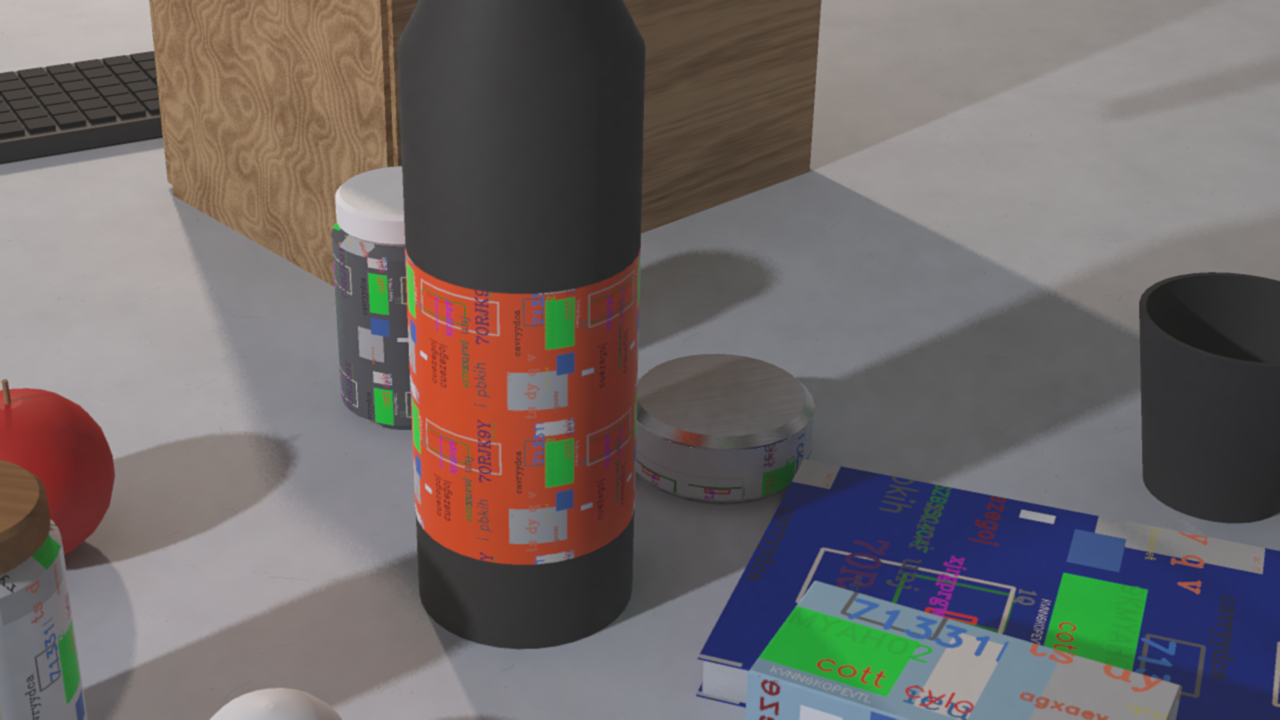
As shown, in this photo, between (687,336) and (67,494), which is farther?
(687,336)

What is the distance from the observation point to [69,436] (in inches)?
30.21

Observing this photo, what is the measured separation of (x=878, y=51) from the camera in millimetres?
1399

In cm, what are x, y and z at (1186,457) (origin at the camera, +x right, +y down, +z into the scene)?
(23.8, 4.2, 83.0)

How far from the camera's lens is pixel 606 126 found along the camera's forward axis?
65.9 centimetres

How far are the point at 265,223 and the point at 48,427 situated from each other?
0.320 meters

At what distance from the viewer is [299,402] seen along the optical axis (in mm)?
918

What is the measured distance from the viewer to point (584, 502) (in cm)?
72.5

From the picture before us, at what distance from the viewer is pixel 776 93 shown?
1141 mm

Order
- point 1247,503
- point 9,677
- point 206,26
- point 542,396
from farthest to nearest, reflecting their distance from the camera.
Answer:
point 206,26 > point 1247,503 > point 542,396 > point 9,677

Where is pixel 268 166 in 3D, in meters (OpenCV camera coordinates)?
(-0.203, -0.106, 1.043)

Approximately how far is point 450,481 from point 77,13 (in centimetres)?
85.4

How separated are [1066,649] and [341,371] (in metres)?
0.365

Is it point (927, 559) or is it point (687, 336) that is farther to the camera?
point (687, 336)

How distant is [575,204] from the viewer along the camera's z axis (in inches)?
26.17

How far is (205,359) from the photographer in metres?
0.955

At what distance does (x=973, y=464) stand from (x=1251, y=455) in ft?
0.412
